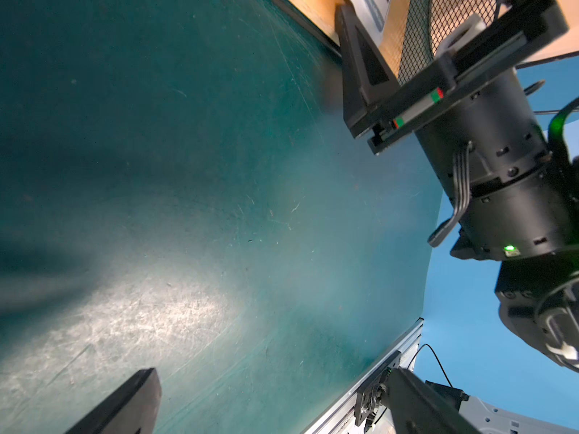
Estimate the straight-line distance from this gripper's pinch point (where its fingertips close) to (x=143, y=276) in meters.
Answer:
0.084

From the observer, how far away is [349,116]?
0.190 meters

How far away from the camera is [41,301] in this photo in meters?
0.096

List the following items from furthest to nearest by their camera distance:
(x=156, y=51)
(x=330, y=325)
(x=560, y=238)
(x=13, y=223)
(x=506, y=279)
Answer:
(x=330, y=325)
(x=506, y=279)
(x=560, y=238)
(x=156, y=51)
(x=13, y=223)

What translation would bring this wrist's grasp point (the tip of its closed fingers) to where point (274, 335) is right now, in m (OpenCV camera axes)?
(-0.008, 0.047, 0.125)

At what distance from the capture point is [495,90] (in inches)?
5.55

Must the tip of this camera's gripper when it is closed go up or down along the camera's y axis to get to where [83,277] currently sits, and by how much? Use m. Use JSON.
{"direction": "up", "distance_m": 0.029}

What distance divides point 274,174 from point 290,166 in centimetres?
1.9

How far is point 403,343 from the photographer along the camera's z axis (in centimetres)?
55.6

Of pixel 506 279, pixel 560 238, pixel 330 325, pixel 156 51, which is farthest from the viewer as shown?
pixel 330 325

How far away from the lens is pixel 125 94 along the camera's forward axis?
11.0 centimetres

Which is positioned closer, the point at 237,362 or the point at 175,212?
the point at 175,212

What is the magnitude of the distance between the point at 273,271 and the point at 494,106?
17.1 centimetres

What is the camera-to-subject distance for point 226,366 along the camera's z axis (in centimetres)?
17.9

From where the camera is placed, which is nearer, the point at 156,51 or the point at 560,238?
the point at 156,51

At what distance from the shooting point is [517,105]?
14.2cm

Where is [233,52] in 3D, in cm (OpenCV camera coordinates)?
(-3.4, -9.2, 14.8)

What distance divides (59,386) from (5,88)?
12.0 centimetres

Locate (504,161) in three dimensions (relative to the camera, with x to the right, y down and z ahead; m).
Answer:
(0.119, -0.028, 0.144)

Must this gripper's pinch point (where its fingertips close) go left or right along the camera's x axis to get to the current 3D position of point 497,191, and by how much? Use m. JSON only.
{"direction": "right", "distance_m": 0.124}

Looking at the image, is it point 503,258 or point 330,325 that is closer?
point 503,258

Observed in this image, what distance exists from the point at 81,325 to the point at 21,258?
1.52 inches

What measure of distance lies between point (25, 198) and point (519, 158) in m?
0.236

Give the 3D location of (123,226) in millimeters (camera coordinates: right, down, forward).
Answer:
(-83, 5, 116)

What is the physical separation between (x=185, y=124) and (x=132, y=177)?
0.127ft

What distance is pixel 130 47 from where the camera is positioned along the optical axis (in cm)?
11.0

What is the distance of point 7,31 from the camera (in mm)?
82
